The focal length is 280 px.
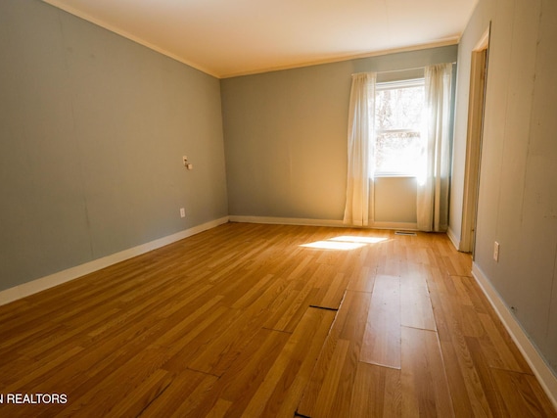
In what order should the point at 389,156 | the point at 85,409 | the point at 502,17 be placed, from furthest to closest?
the point at 389,156 → the point at 502,17 → the point at 85,409

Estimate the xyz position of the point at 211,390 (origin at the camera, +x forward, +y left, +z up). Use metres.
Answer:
(1.35, 0.31, -0.85)

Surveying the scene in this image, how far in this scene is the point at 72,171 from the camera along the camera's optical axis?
278 centimetres

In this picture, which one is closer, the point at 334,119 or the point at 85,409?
the point at 85,409

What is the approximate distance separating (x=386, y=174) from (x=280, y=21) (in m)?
2.46

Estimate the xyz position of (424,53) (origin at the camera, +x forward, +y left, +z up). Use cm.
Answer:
(375, -197, 210)

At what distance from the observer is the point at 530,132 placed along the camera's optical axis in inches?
58.0

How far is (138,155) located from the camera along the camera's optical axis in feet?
11.3

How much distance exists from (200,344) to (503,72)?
265 centimetres

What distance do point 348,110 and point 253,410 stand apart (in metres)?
3.94

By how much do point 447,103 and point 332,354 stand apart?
3576 millimetres

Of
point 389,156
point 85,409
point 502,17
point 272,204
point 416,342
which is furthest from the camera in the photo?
point 272,204

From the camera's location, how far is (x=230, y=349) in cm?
164

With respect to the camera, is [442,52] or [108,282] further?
[442,52]

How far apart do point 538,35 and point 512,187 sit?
0.82 meters

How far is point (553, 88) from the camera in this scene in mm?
1242

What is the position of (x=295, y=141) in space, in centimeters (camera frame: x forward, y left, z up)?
(460, -28, 109)

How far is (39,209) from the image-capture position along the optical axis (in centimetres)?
254

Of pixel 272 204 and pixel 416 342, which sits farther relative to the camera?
pixel 272 204

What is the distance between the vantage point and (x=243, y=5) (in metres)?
2.70

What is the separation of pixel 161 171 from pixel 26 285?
1810 millimetres

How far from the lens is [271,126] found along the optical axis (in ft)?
15.5

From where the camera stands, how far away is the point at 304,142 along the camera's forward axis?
455 cm
